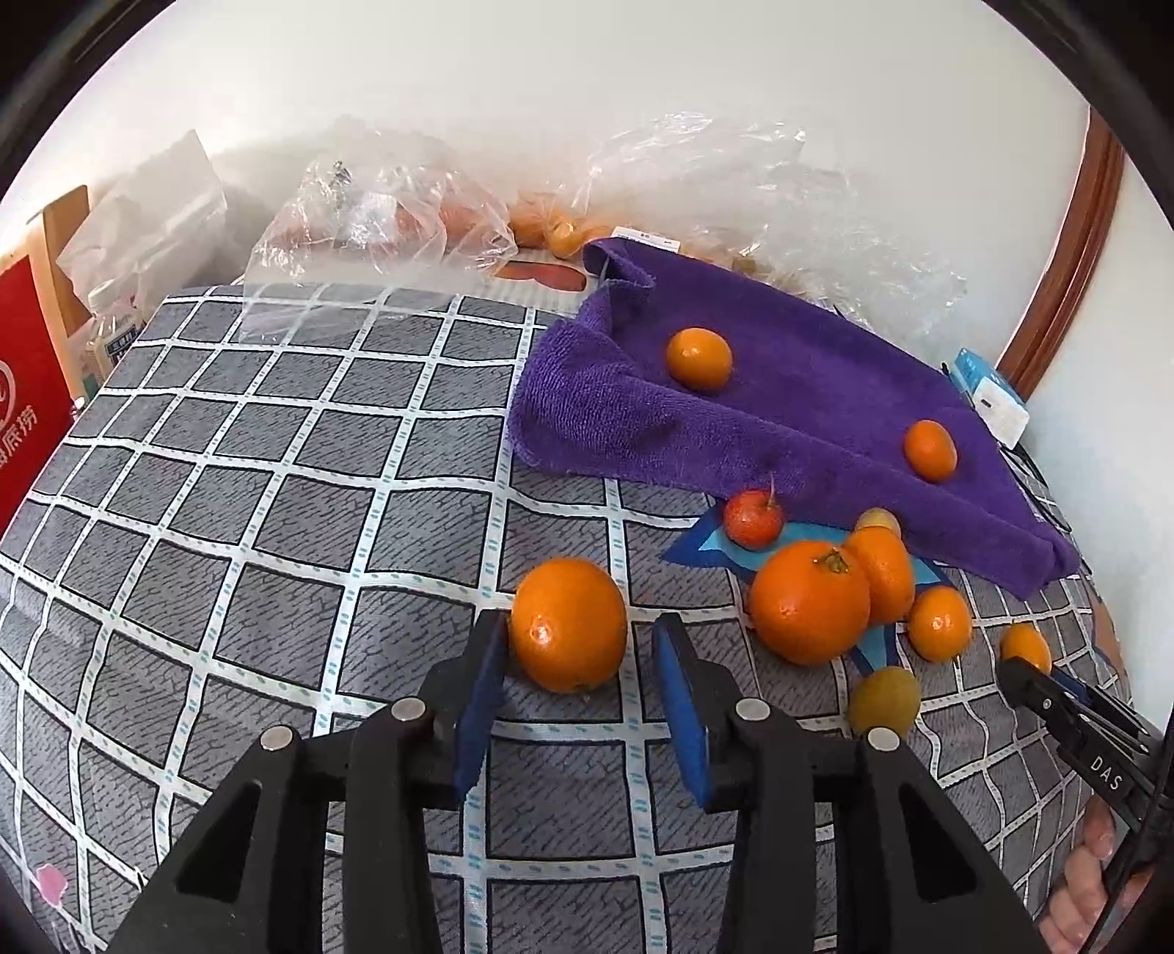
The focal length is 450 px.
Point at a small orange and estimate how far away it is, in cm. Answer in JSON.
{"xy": [698, 359], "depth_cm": 20.5}
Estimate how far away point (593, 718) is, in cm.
11.1
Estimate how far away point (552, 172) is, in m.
0.34
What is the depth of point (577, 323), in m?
0.15
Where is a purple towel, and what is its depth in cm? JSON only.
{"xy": [817, 405], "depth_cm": 24.8}
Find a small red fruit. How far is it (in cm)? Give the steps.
Position in the image: (752, 518)
Edges: (743, 491), (763, 549)
Size in pixels = √((763 − 743)² + (549 − 491)²) = 61 px
Real size ≈ 2.3 cm
Distance from the camera = focal length × real size / size in pixels = 450 × 2.3 / 61 = 17.0 cm
